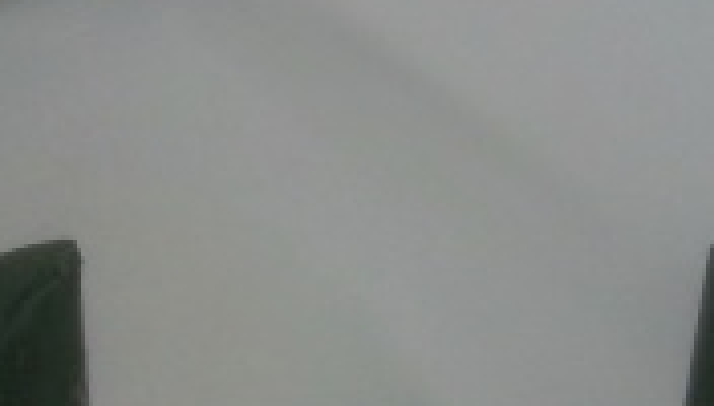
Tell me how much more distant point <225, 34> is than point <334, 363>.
8.7 centimetres

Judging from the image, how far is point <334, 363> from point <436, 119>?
9.0 centimetres

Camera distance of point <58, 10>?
31.3 centimetres

